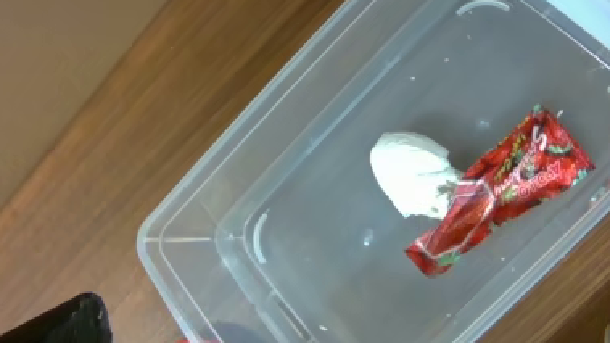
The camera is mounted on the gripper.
<question>Along the gripper's pointing axis, does a displacement of 30 centimetres bring the fingertips beyond the plane level with the white napkin at (411, 176)? (yes/no)</question>
<answer>Yes.</answer>
<question>How far should the white napkin at (411, 176) move left/right, up/down and forward/back, in the camera's frame, to reach where the red wrapper at (506, 185) is? No need to be exact.</question>
<answer>Right: 7 centimetres, down: 1 centimetre and forward: 1 centimetre.</answer>
